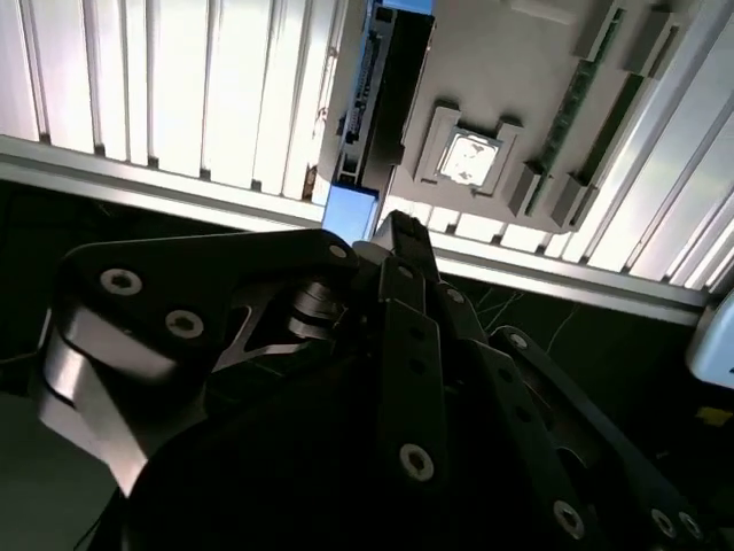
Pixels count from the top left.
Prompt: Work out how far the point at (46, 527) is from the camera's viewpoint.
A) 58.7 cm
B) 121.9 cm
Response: B

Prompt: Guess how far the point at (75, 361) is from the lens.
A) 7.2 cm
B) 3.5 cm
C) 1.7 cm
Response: A

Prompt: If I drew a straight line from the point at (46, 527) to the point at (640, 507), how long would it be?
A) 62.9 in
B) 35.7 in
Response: A

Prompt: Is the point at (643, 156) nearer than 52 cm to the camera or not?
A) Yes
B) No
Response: A

